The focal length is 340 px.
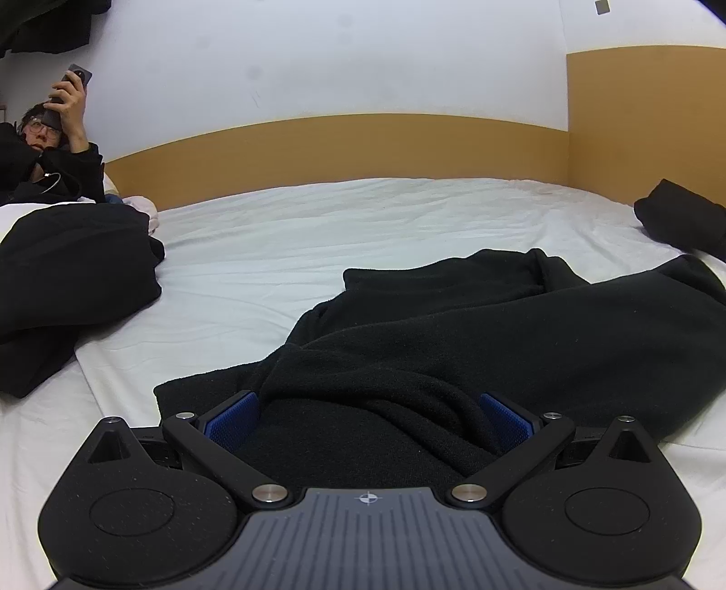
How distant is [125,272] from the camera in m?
0.298

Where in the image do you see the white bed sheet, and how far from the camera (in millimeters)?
(317, 236), 496 millimeters

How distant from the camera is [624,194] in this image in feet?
2.514

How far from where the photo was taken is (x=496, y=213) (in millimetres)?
597

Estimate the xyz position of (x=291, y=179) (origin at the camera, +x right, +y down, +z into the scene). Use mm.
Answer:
(-218, -359, 860)

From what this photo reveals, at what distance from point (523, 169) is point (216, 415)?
1.147m

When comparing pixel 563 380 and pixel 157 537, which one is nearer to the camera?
pixel 157 537

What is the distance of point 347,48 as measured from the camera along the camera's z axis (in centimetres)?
74.8

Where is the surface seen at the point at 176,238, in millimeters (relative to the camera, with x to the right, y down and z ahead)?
(-364, -136, 552)

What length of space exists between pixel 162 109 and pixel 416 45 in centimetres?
76.0

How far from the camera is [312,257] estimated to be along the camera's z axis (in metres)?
0.425

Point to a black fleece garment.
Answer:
(477, 336)

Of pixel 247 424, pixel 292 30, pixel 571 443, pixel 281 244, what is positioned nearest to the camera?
pixel 571 443

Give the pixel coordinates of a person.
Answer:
(49, 150)

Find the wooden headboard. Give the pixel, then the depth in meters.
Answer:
[340, 145], 0.851 meters

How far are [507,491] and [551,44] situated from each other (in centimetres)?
136.0

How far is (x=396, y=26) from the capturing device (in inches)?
28.79

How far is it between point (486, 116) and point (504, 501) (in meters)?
1.120

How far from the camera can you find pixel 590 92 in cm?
77.1

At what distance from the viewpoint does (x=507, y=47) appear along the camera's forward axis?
0.792 meters

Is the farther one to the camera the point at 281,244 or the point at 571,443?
the point at 281,244
